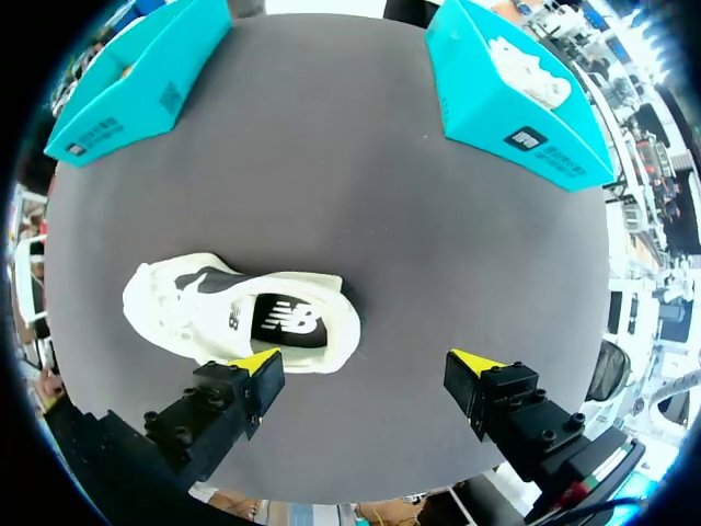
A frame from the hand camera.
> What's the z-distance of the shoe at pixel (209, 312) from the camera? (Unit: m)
0.170 m
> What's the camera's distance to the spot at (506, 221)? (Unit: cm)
30.3 cm
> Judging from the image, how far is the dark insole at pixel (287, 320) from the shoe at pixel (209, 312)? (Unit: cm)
7.8 cm
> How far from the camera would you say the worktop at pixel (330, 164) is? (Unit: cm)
25.2 cm
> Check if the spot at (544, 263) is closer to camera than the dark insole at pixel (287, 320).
no
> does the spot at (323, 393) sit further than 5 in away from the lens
yes
